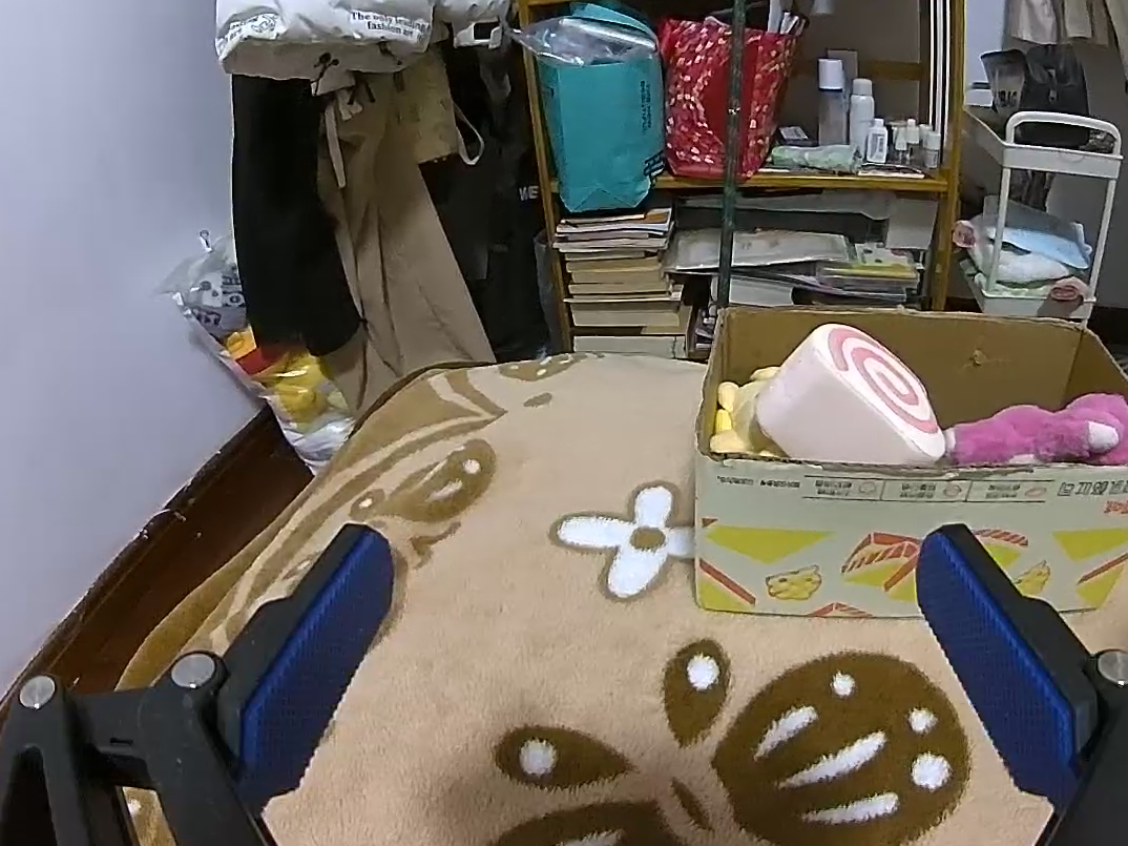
Prompt: Estimate the true distance between the magenta plush at x=1055, y=434 and the pink swirl-roll plush at x=850, y=413. Give it in millimeters.
Response: 120 mm or so.

Prompt: is the pink swirl-roll plush at x=850, y=413 over 33 mm wide
Write 1 for yes and 0 for no.
Response: 1

Prompt: Which would the camera see as farther away: the magenta plush at x=1055, y=434 or the cluttered wooden shelf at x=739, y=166?
Response: The cluttered wooden shelf is the more distant one.

Prompt: Where along the depth axis is the beige patterned blanket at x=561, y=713, counting from the camera (millimeters)?
Response: That's 274 mm.

Prompt: Please give distance of the cluttered wooden shelf from the beige patterned blanket. Give it in millimeters.
Response: roughly 872 mm

Prompt: Report the depth value at the pink swirl-roll plush at x=850, y=413. Give it in millimeters.
Response: The depth is 260 mm.

